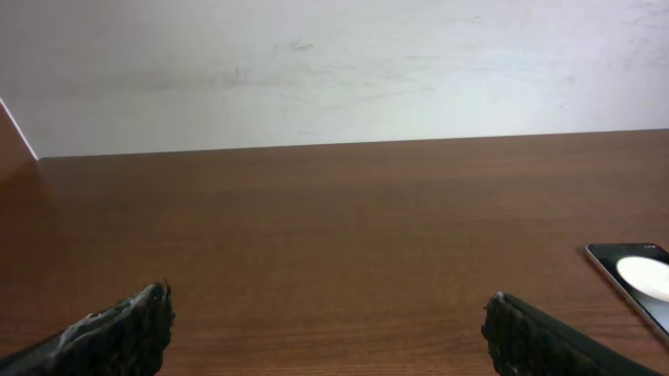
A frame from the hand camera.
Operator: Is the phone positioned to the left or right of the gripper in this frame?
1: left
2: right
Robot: 2: right
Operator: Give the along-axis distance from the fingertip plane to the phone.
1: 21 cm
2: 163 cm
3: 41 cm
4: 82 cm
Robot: 1: 21 cm
